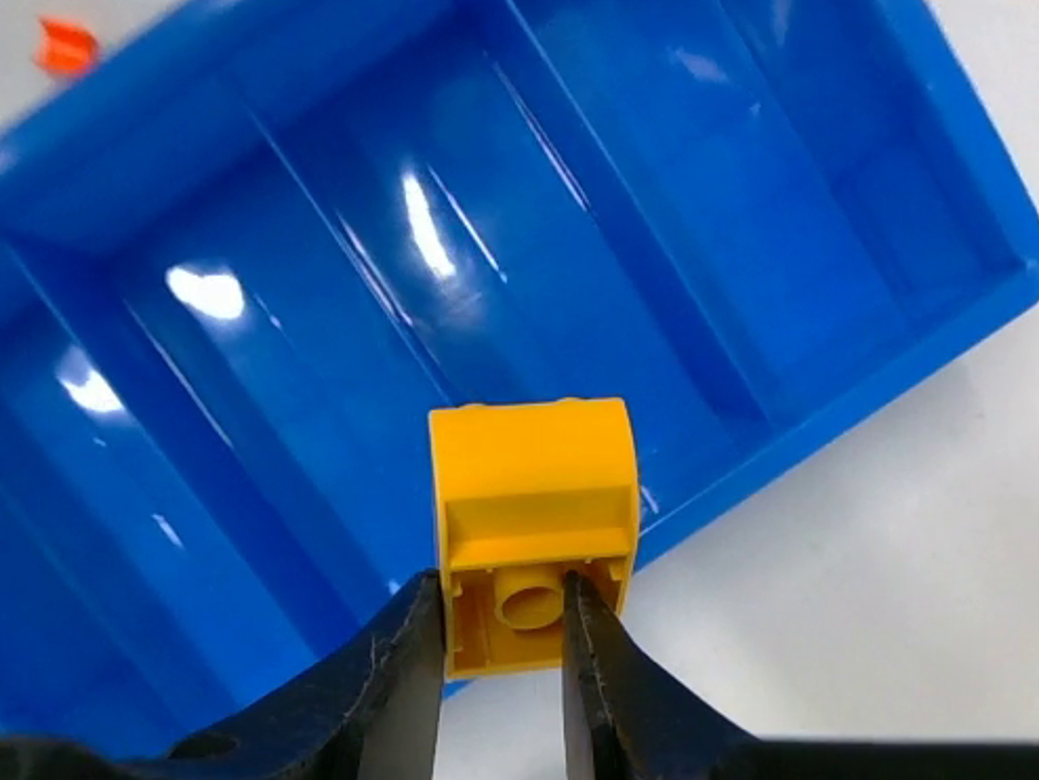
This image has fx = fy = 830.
The breadth of the yellow brick is about 3cm.
Measured from the camera, the yellow brick is 13cm away.
